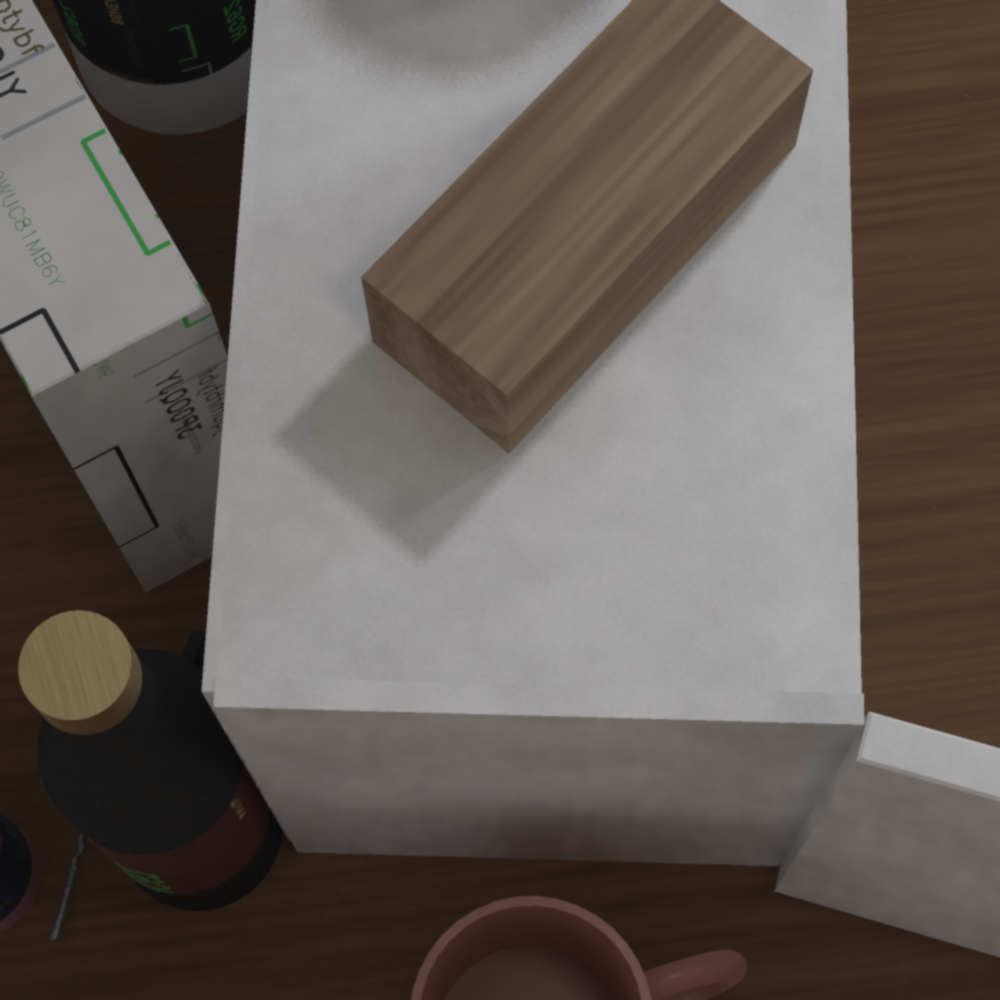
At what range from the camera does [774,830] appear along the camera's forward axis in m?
0.73

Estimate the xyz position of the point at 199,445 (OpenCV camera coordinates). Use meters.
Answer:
(-0.101, -0.018, 0.738)

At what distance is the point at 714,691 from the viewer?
0.59 metres

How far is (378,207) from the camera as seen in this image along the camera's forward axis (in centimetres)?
63.9

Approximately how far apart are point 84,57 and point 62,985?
13.99 inches

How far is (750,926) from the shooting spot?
0.79 meters

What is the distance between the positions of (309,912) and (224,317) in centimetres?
23.7

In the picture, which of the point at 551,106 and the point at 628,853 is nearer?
the point at 551,106

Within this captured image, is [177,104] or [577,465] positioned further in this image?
[177,104]

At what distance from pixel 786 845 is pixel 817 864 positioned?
0.03 meters

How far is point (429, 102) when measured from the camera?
2.133ft

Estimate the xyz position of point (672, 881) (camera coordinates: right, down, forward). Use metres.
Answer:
(0.062, 0.137, 0.792)

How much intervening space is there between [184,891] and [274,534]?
7.66 inches

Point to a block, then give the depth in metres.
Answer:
(585, 209), 0.589 metres

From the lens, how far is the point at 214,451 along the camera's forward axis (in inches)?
29.50

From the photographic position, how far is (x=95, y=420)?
26.75 inches

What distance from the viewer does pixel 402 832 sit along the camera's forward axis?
0.76 m

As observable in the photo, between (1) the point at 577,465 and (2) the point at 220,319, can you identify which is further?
(2) the point at 220,319
